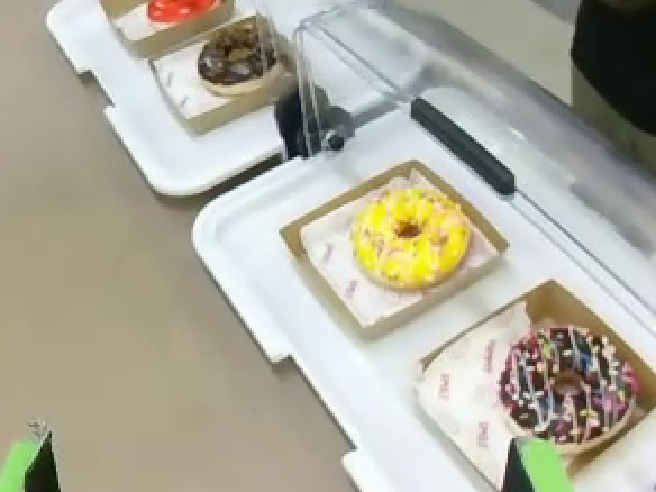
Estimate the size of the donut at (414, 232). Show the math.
Real size ≈ 9.0 cm
Edge pixels: (372, 277), (449, 201)
Size in the image = sqrt((449 - 372)^2 + (277 - 201)^2) = 108 px
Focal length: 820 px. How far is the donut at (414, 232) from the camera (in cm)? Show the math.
Depth = focal length * real size / size in the image = 820 * 9.0 / 108 = 68.3 cm
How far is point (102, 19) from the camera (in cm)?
101.0
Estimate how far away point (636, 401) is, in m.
0.508
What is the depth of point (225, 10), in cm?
94.4
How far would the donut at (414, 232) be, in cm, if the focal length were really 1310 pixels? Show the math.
Depth = focal length * real size / size in the image = 1310 * 9.0 / 108 = 109.2 cm
